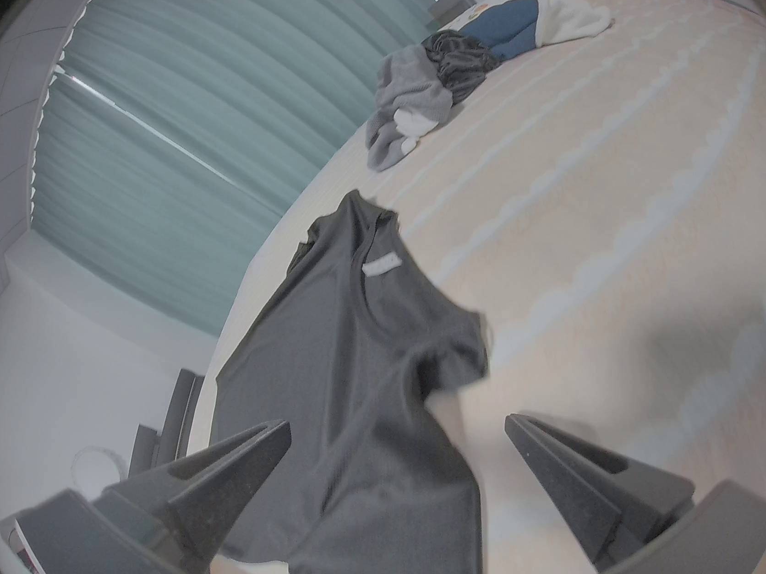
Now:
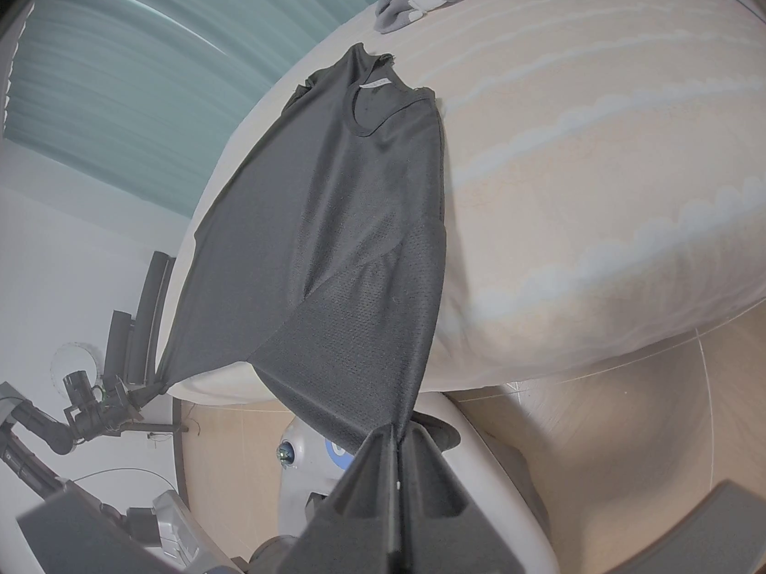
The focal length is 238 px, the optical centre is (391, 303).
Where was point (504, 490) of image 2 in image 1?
out of view
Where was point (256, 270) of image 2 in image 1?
[280, 504]
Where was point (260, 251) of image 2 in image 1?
[281, 483]
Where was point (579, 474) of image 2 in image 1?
out of view
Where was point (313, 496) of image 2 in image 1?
out of view
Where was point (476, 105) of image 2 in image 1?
[547, 355]
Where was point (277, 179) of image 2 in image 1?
[288, 383]
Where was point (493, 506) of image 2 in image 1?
out of view
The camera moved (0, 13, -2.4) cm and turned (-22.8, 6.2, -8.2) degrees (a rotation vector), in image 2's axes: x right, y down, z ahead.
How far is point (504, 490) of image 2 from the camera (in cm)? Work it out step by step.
Same point in image 1: out of view, so can't triangulate
Estimated depth: about 21.0 cm
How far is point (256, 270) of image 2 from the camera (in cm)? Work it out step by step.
Same point in image 1: (280, 504)
Lens distortion: too large to triangulate
Estimated depth: about 23.8 cm
